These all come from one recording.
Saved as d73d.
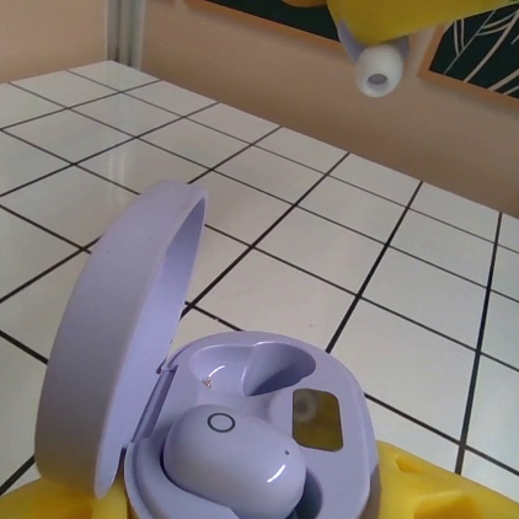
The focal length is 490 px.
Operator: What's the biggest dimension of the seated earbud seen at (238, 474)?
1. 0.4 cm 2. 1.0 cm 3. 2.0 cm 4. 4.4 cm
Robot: 3
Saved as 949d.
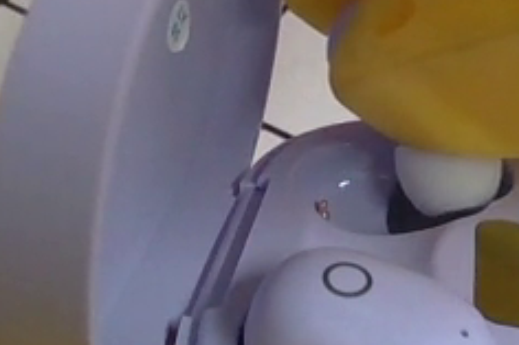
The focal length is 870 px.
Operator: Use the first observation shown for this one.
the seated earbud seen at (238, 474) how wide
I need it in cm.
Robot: 1.4 cm
